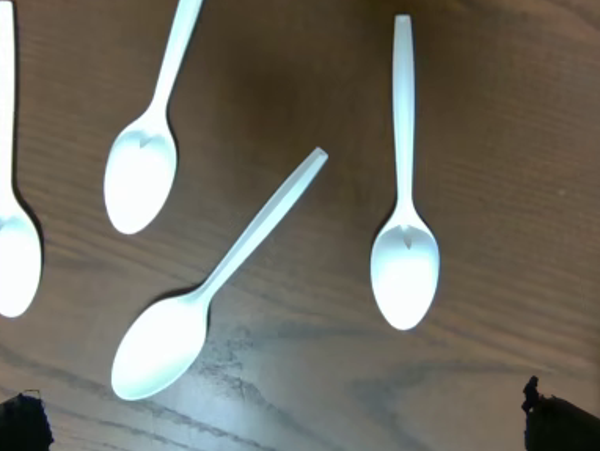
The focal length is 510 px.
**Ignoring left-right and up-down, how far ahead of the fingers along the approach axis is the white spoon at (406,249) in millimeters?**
179mm.

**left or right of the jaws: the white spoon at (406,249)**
Right.

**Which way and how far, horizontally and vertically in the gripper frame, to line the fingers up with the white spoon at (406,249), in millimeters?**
69mm to the right, 53mm down.

